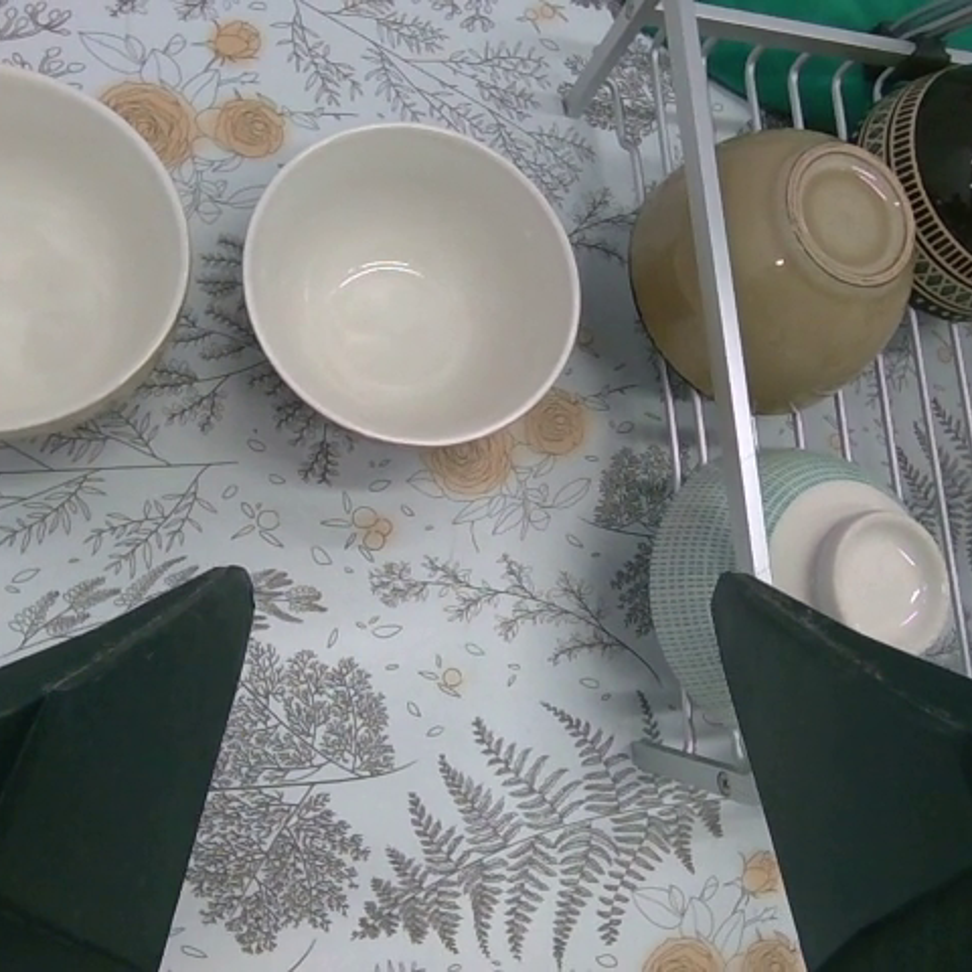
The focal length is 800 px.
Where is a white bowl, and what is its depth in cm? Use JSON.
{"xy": [412, 284], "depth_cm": 32.4}
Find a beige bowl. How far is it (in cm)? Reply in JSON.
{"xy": [817, 211], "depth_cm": 26.9}
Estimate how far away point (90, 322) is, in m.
0.287
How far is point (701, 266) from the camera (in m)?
0.269
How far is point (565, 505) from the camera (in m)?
0.339
